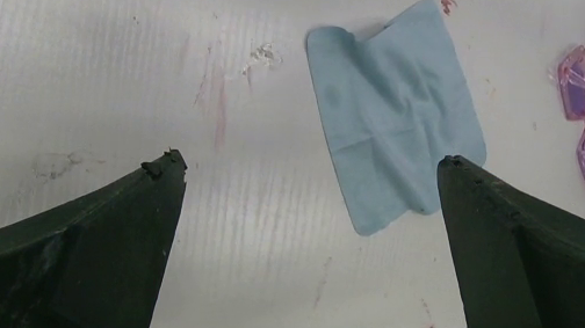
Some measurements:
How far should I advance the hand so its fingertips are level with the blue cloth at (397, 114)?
104 mm
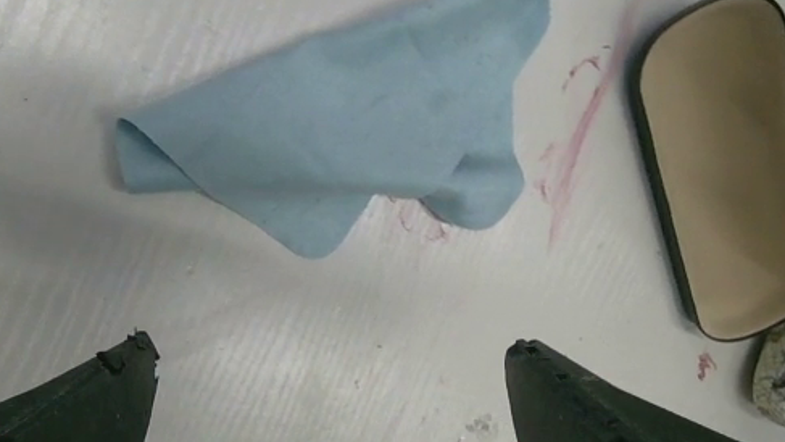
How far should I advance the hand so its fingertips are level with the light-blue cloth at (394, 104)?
92 mm
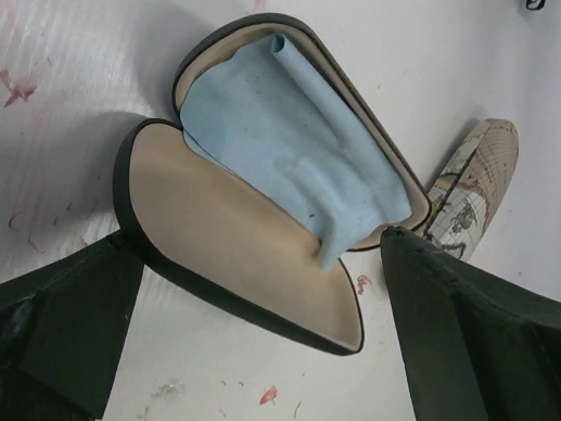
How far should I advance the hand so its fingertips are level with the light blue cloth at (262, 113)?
58 mm
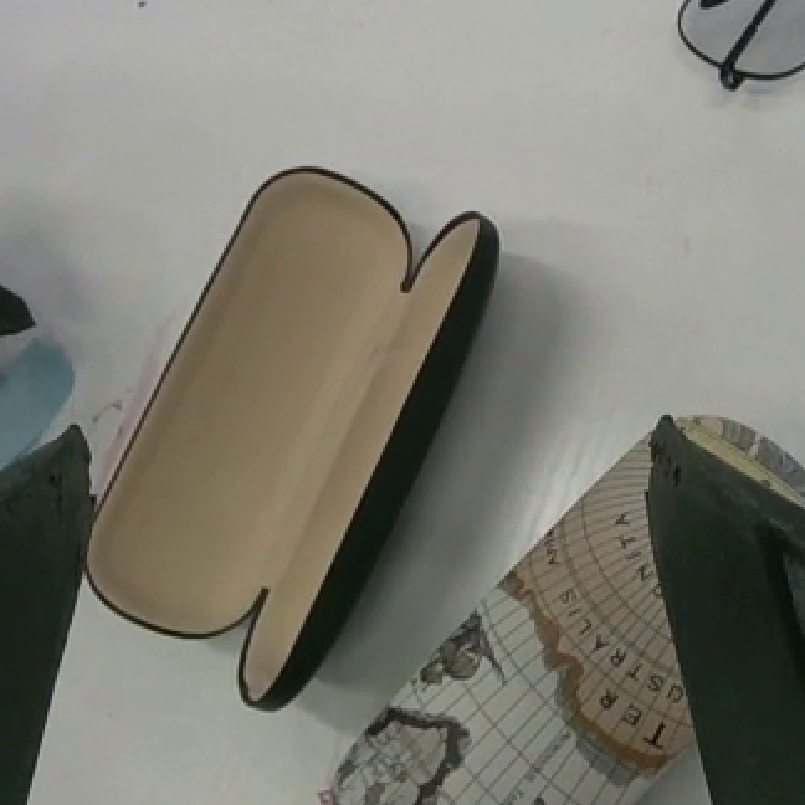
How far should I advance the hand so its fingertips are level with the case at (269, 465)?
103 mm
